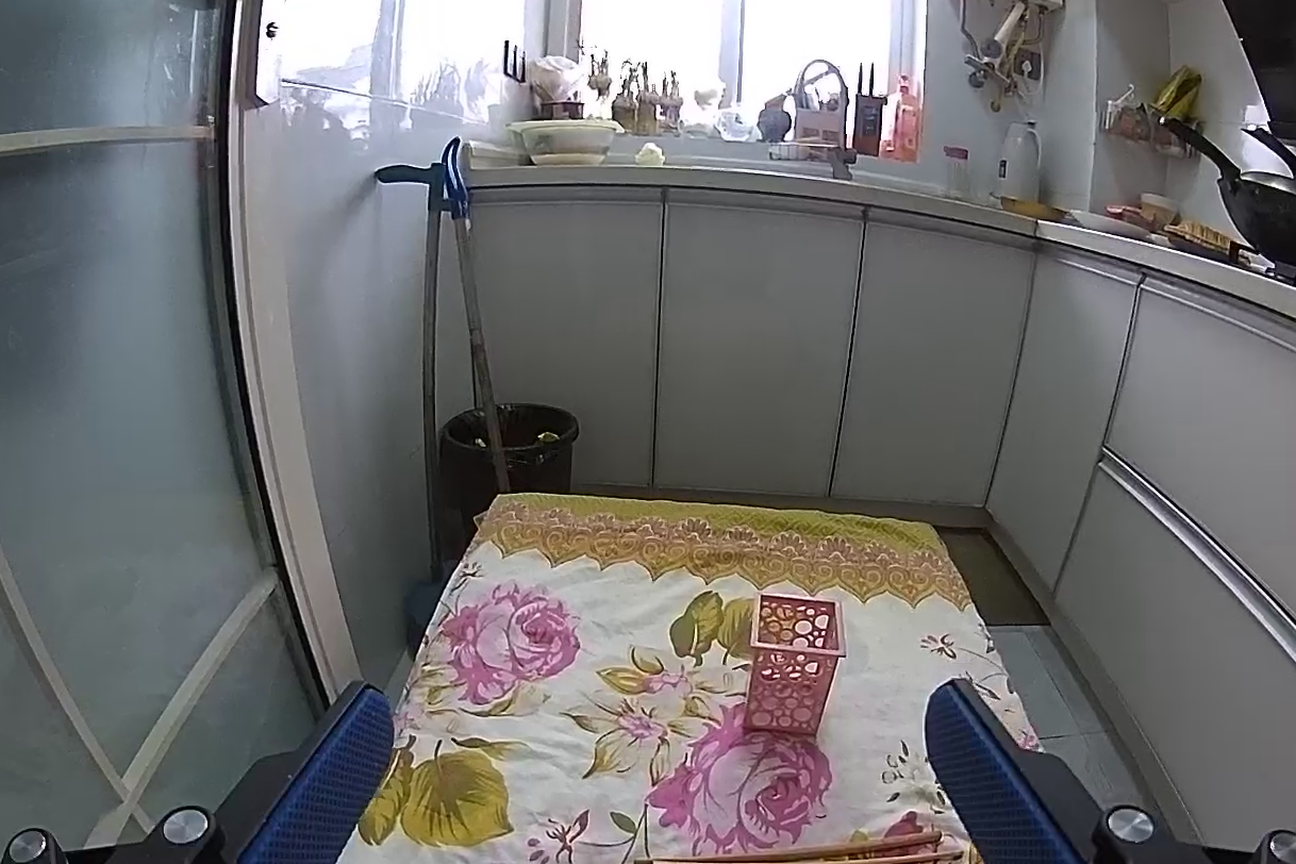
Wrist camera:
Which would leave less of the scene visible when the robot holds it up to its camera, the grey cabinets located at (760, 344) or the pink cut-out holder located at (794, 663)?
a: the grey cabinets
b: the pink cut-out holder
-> a: the grey cabinets
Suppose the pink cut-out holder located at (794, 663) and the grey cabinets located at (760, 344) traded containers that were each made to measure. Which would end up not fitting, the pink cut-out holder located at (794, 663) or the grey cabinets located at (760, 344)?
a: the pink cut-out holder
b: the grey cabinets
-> b: the grey cabinets
